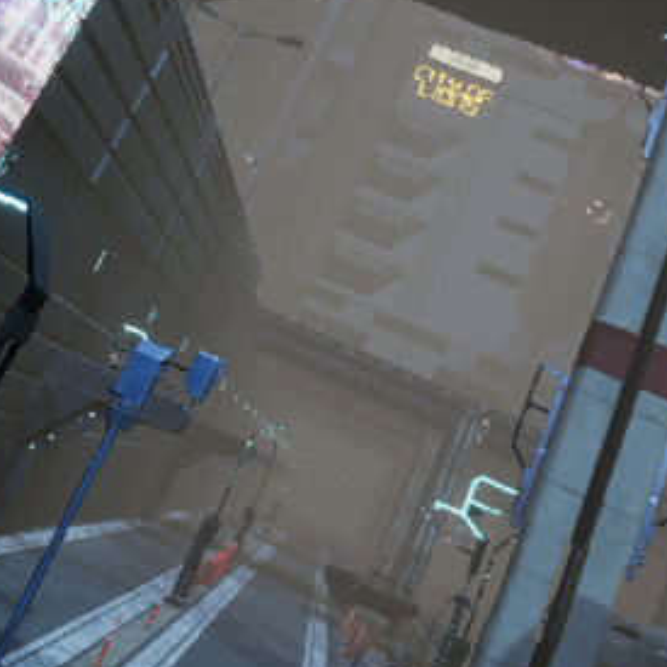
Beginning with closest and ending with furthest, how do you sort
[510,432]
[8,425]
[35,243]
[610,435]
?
[35,243]
[610,435]
[8,425]
[510,432]

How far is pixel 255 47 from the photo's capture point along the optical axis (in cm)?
7294

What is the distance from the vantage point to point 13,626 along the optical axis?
8.94 m

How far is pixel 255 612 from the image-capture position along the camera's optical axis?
88.6 feet

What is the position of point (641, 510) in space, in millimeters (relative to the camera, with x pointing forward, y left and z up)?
(16291, -6187, -3465)

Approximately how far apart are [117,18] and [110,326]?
32.3 feet

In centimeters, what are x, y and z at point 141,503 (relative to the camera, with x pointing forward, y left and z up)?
(3598, 875, -748)

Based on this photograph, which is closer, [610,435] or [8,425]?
[610,435]

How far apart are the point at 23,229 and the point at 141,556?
15.4m

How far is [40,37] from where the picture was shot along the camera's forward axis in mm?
12391

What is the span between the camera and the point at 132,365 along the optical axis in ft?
30.9

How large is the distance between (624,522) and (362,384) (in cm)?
2796

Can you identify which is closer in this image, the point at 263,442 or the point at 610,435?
the point at 610,435

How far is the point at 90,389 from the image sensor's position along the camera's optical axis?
18.3 metres

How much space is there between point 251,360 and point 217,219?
20.8 metres

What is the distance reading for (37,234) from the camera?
6174 millimetres

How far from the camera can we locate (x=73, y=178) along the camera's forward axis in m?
16.1

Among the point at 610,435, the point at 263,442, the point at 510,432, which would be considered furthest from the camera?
the point at 263,442

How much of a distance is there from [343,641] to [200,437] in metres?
11.1

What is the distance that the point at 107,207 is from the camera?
1798 cm

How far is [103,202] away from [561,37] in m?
15.5

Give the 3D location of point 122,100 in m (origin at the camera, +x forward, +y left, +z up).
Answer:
(16.28, 4.60, 5.11)

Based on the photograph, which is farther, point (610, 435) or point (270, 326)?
point (270, 326)
